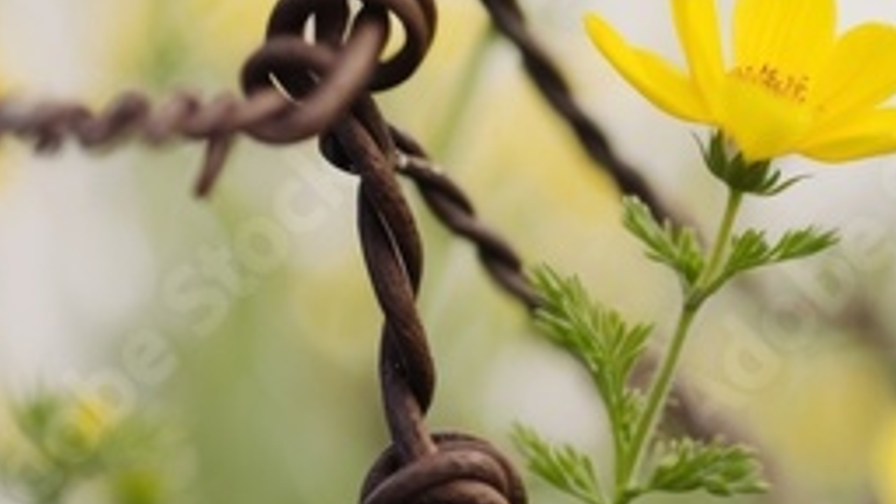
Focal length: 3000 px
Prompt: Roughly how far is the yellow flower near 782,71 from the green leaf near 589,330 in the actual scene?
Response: 3.7 cm

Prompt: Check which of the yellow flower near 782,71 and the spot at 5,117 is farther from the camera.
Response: the yellow flower near 782,71

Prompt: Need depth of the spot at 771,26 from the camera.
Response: 33.5 cm

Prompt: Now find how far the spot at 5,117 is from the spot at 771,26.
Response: 10.3 cm

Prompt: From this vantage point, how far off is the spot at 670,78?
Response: 32.5 cm

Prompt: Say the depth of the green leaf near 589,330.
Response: 31.8 cm

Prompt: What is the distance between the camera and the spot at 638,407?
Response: 32.0 cm

